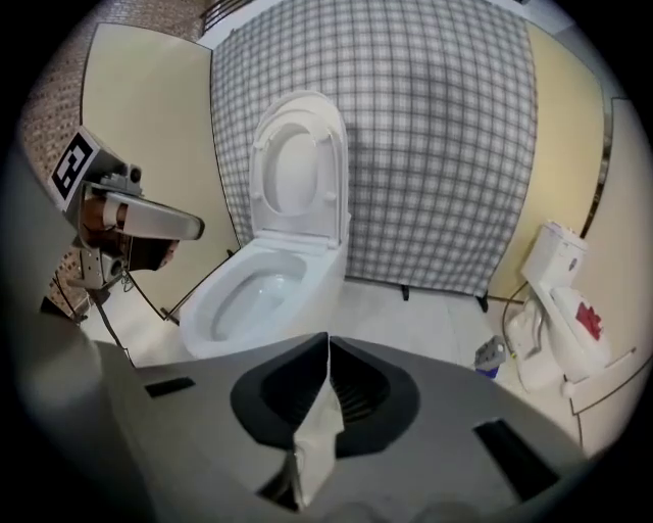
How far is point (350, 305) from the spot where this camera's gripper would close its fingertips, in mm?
772

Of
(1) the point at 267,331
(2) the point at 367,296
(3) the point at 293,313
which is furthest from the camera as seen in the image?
(2) the point at 367,296

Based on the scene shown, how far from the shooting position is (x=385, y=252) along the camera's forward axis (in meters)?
0.803

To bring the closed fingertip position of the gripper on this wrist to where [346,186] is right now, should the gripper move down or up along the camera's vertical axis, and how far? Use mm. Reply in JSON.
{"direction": "up", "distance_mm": 287}

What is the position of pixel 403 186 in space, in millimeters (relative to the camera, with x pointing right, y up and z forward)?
(332, 319, 596)

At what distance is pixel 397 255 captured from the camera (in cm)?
79.2

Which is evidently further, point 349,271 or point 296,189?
point 349,271

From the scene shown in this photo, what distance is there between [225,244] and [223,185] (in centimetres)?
49.0

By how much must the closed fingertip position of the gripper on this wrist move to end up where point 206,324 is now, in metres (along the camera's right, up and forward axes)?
(-0.317, -0.121, 0.225)

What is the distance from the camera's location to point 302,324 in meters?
0.355

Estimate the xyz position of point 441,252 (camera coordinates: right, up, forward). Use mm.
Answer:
(599, 35, 703)

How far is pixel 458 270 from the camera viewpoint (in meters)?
0.719

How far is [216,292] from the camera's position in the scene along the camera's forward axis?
402mm

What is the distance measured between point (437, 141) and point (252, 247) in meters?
0.862

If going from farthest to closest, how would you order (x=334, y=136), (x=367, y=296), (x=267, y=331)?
(x=367, y=296)
(x=334, y=136)
(x=267, y=331)

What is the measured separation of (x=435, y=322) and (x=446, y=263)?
0.330m

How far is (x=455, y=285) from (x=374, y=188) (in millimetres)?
755

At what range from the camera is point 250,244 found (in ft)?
1.927

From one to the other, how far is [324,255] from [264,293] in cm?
30.3

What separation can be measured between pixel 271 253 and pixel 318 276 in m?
0.234

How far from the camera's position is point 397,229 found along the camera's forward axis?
71.3cm

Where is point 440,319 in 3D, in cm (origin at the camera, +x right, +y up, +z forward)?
(62.9, -33.4, 71.5)

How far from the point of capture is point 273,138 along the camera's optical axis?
441 mm

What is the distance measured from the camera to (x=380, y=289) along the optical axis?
93.1cm

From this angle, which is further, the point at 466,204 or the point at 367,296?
the point at 367,296

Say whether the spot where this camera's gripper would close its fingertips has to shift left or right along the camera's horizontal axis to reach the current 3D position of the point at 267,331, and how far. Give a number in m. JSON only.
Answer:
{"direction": "left", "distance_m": 0.113}

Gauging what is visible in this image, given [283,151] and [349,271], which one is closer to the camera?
[283,151]
